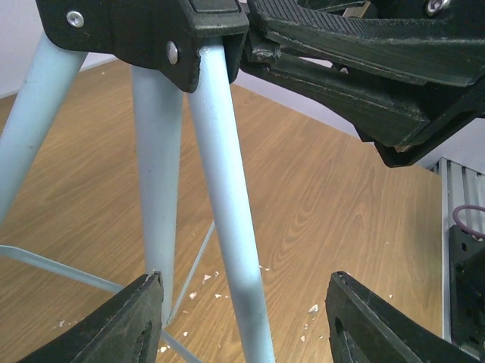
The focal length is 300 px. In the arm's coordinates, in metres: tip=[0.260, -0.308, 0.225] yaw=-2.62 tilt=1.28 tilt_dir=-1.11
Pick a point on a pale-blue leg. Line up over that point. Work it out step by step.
Pale-blue leg: at (211, 102)
Where the gripper would land: (234, 313)
Error right in the picture: about -0.018 m
Error up in the picture: about 0.031 m
Picture right, in the arm's axes = (cos(yaw), sin(yaw)) = (cos(-2.62), sin(-2.62)) = (-0.867, -0.498)
Picture up, in the arm's axes = (-sin(yaw), cos(yaw)) = (0.498, -0.867)
Move = error right * picture right + error up * picture up = -0.018 * (-0.867, -0.498) + 0.031 * (0.498, -0.867) = (0.031, -0.018) m
Goal = tip + move = (0.260, -0.308) + (0.031, -0.018) = (0.291, -0.326) m
Distance to move = sqrt(0.031^2 + (-0.018)^2) = 0.036 m
Lined up before the move (within 0.02 m)? 0.036 >= 0.02, so no
